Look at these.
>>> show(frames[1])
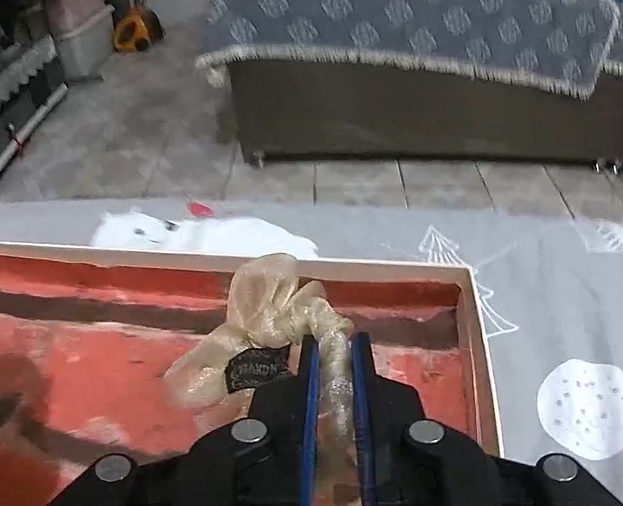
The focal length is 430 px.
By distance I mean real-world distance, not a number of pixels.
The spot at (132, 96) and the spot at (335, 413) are 94 inches apart.
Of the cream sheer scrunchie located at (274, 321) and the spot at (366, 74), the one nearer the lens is the cream sheer scrunchie located at (274, 321).
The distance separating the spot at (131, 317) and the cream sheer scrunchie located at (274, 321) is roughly 5 inches.
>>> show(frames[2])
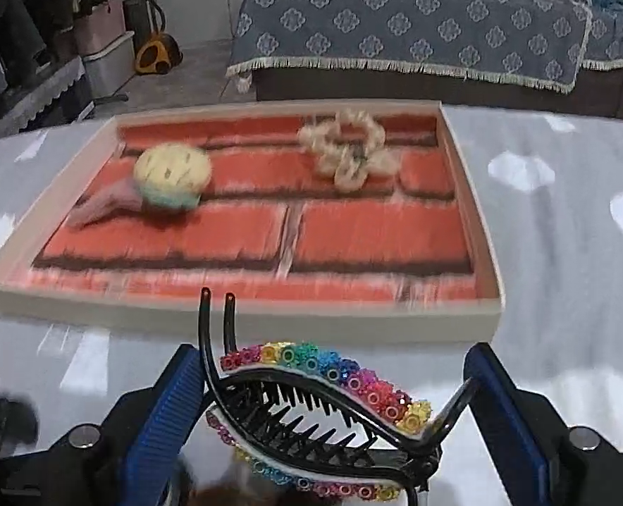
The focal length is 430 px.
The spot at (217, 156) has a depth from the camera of 16 inches.
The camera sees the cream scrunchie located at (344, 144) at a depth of 13 inches.
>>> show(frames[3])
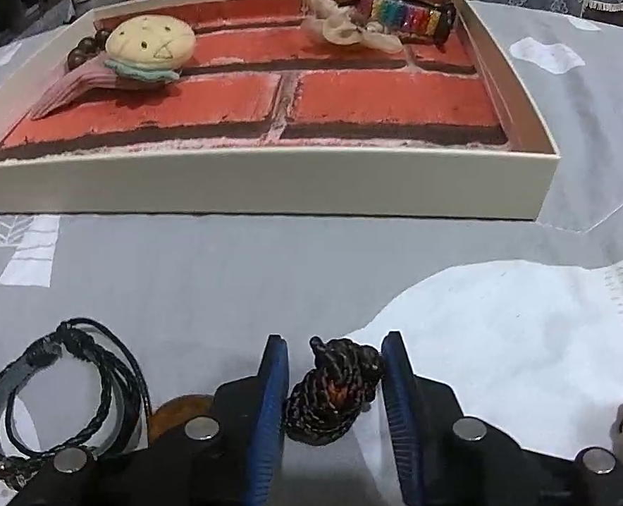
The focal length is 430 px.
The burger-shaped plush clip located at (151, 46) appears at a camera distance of 10 inches.
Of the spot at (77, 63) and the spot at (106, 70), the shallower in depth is the spot at (106, 70).
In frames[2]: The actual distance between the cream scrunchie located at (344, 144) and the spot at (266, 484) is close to 10 inches.
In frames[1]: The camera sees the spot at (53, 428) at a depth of 7 inches.
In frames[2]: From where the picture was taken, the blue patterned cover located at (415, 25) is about 53 inches away.
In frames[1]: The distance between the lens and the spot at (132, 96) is 83 inches.
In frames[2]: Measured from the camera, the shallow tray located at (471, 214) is 11 inches away.
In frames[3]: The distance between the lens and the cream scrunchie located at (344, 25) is 10 inches.
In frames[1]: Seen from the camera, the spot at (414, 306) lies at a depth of 9 inches.
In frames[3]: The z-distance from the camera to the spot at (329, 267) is 6 inches.
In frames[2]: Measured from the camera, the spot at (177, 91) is 101 inches away.
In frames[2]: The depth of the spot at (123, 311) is 9 inches.
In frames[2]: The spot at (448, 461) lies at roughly 7 inches from the camera.
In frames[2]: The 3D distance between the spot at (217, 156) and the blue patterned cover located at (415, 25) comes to 49 inches.
